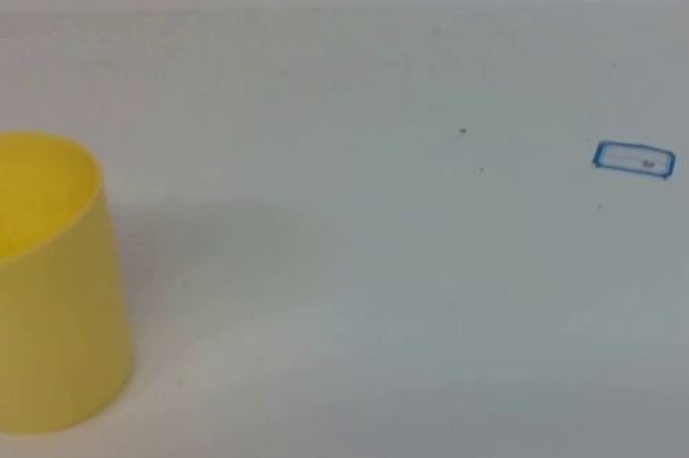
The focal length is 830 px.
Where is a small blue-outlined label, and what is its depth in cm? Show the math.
Location: (637, 159)
Edges: (595, 151), (674, 165)
Span in pixels = √((674 − 595)² + (165 − 151)²) = 80 px
Real span ≈ 3.7 cm
Depth = focal length × real span / span in pixels = 830 × 3.7 / 80 = 38.4 cm
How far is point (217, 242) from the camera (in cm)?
35.6
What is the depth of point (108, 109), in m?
0.441
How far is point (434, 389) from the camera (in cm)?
29.4
